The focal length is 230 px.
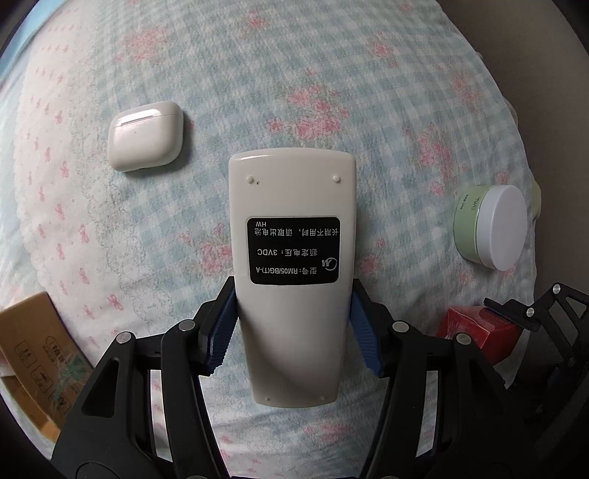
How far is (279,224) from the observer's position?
3.75 inches

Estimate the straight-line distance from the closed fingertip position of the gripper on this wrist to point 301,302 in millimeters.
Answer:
30

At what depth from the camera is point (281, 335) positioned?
0.344 feet

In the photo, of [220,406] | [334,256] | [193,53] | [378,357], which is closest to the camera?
[378,357]

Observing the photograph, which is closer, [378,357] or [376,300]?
[378,357]

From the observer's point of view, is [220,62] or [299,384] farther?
[220,62]

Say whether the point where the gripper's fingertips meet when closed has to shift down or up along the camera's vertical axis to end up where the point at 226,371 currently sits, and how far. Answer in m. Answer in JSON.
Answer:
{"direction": "down", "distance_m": 0.103}

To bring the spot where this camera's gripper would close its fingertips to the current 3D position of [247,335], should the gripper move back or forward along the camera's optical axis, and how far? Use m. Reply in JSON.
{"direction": "back", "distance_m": 0.026}

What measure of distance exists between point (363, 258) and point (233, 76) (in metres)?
0.190

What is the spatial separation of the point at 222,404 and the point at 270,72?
1.082ft

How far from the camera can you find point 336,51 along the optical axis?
16.3cm

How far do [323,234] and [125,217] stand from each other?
17.3cm

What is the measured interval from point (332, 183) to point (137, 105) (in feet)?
0.644

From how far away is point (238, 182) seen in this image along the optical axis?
0.093 meters

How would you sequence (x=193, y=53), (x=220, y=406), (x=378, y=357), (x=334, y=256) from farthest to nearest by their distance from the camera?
(x=220, y=406)
(x=193, y=53)
(x=334, y=256)
(x=378, y=357)

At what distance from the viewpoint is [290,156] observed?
92 mm

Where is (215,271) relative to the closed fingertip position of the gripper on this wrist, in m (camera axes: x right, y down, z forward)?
(-0.063, 0.000, 0.039)

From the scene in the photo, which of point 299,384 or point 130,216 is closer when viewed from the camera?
point 299,384

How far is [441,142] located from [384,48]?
0.115 m

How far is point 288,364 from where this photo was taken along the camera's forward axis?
110mm

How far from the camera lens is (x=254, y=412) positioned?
182 mm

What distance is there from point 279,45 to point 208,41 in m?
0.071

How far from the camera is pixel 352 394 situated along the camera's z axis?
0.616ft

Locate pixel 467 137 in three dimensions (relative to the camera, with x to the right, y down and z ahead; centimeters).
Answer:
(19.0, -9.8, 17.9)

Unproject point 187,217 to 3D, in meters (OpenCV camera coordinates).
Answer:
(-0.084, -0.008, 0.165)

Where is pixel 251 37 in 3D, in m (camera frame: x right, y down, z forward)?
(-0.040, -0.180, 0.155)

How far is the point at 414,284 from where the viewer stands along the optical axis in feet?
0.604
